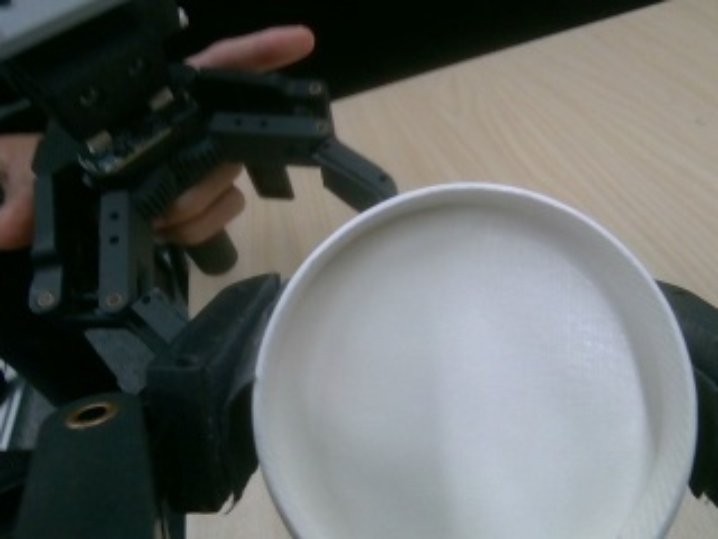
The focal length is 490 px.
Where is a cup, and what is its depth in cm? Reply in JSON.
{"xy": [479, 371], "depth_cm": 8.0}
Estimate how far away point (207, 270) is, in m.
0.268
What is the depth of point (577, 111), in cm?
39.0
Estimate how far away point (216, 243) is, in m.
0.255
